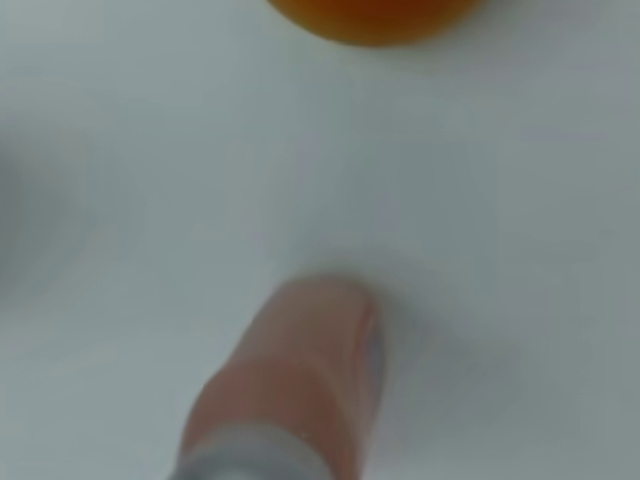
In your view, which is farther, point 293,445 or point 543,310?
point 543,310

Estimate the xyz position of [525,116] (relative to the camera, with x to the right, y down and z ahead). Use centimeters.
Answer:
(5.3, -3.2, 24.0)

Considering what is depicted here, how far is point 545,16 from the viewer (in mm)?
237

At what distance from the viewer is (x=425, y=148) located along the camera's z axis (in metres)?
0.243

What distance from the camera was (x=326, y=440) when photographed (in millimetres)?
159

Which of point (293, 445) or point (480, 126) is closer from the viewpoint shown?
point (293, 445)

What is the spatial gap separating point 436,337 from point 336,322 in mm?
48

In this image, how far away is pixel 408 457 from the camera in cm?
25.3

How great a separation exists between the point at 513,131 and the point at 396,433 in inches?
3.39

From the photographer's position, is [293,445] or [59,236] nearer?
[293,445]

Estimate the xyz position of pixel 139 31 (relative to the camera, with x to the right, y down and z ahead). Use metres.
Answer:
(-0.048, -0.055, 0.245)

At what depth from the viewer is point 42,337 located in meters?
0.256

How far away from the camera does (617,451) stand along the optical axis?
0.814 feet

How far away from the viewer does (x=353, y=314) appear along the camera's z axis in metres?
0.223

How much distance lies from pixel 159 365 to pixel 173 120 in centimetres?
6.7

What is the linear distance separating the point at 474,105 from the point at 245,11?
0.065m

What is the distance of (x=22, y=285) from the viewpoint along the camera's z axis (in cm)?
25.5

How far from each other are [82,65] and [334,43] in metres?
0.068

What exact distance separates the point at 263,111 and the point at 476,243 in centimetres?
6.6

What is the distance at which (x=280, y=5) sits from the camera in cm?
21.2

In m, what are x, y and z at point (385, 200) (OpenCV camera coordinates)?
(0.017, -0.010, 0.245)
